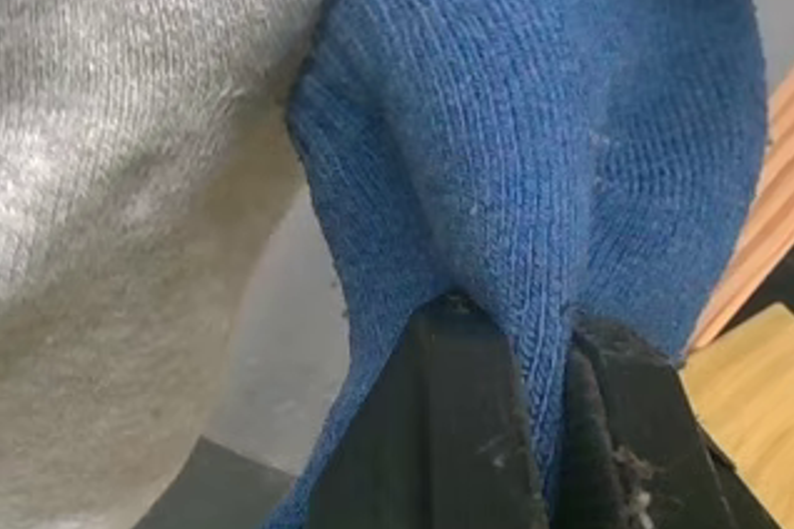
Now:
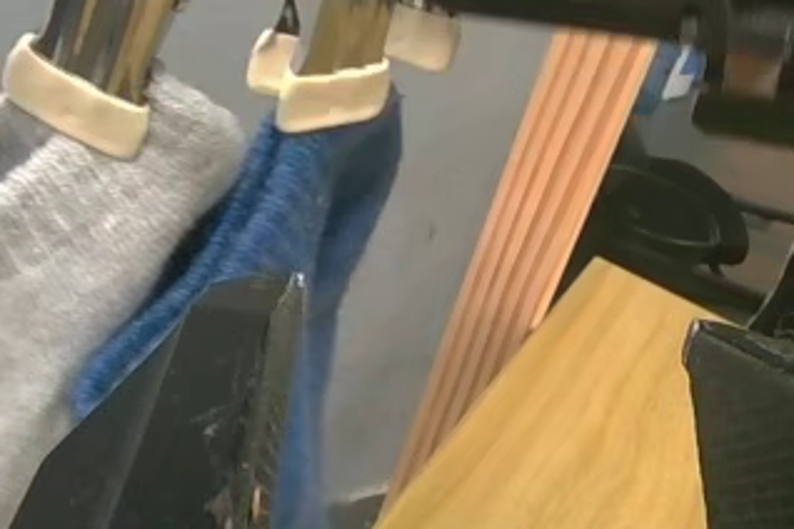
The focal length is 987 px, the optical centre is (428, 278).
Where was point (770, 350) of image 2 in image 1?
on the gripper
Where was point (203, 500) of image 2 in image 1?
on the gripper
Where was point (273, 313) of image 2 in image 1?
on the gripper
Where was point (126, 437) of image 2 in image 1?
on the gripper
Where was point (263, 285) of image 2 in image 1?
on the gripper
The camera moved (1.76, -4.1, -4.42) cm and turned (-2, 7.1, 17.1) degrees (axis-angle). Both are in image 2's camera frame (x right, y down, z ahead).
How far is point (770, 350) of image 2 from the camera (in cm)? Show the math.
Match in image 1: it moves with the camera, so can't triangulate
Estimated depth ≈ 8.8 cm
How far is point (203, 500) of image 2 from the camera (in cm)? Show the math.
Match in image 1: it moves with the camera, so can't triangulate
Estimated depth ≈ 6.3 cm
